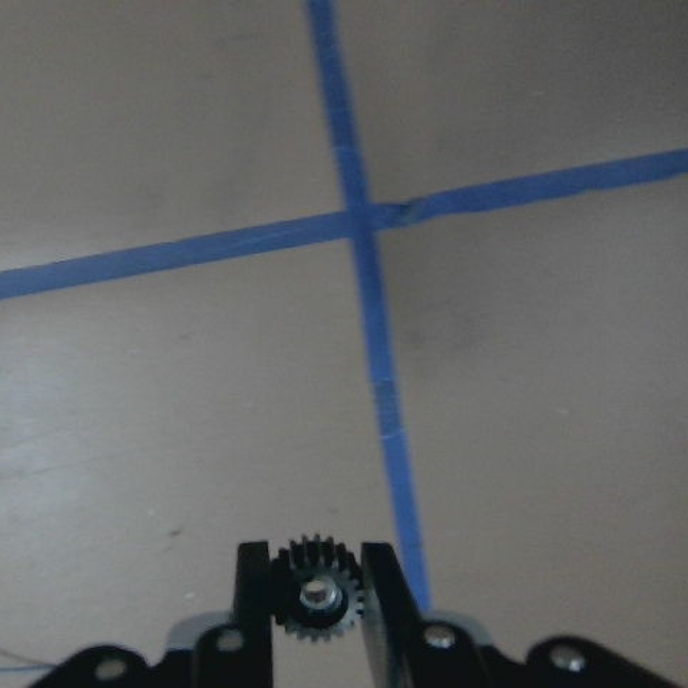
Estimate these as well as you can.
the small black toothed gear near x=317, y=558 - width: 2 cm.
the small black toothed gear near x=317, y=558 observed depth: 14 cm.
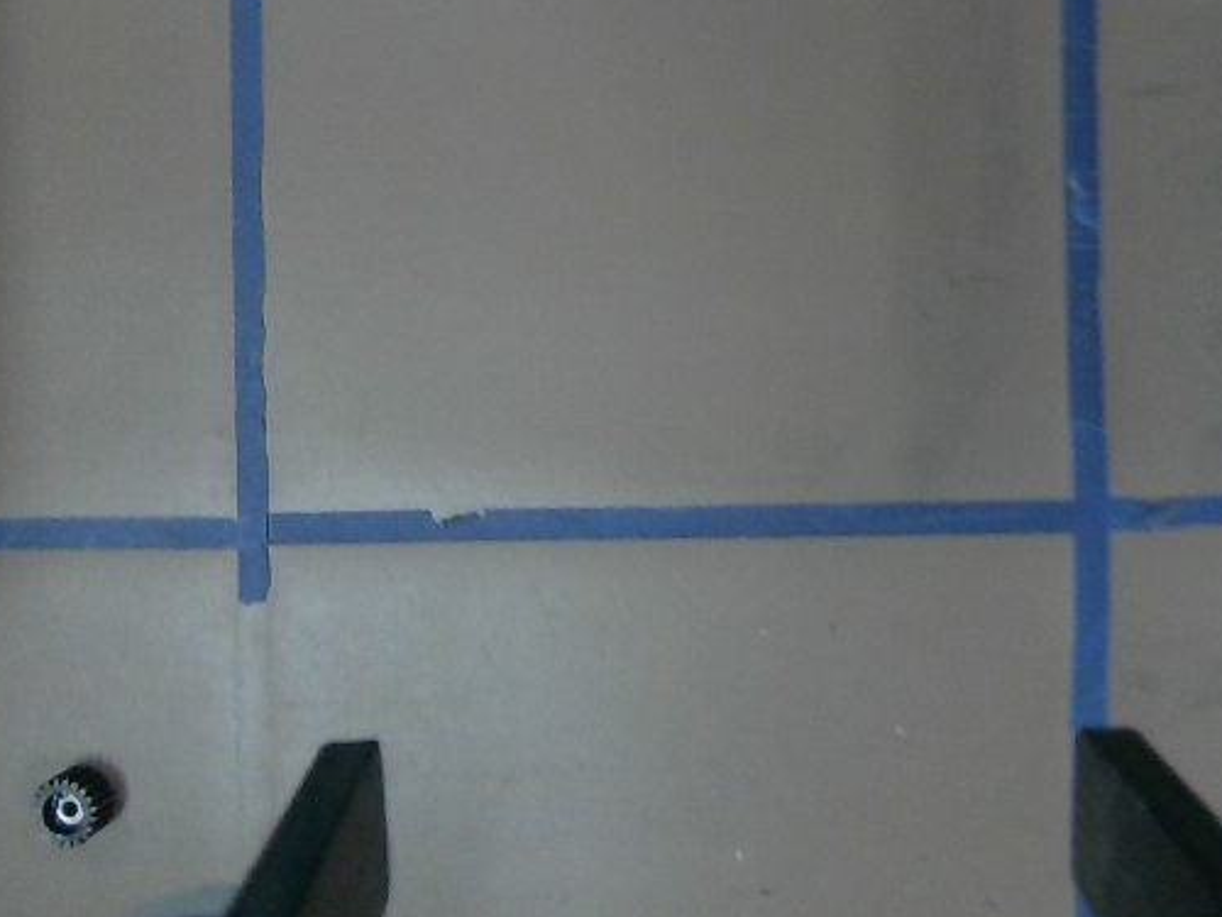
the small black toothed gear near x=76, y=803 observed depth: 35 cm.
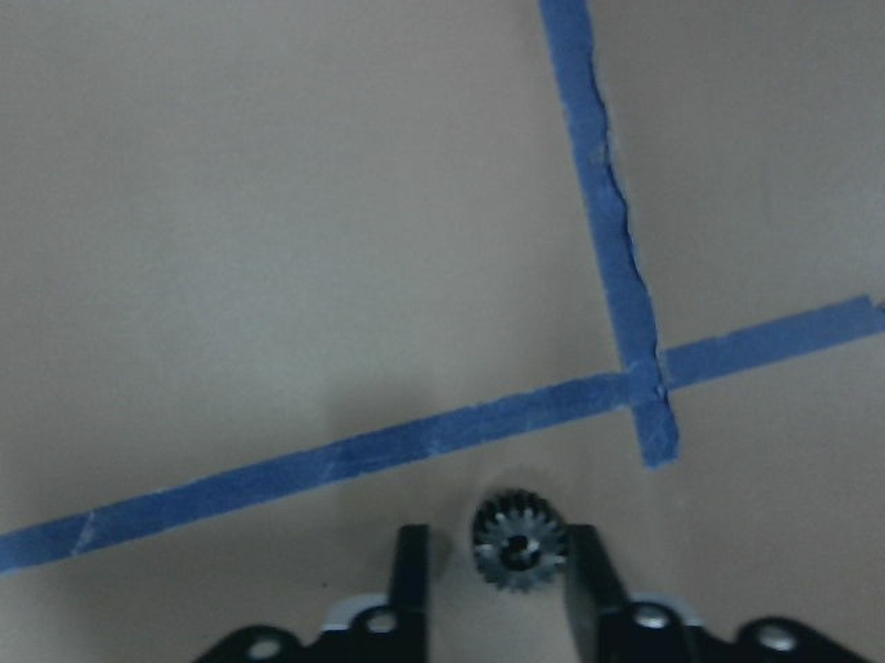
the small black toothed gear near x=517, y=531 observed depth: 15 cm.
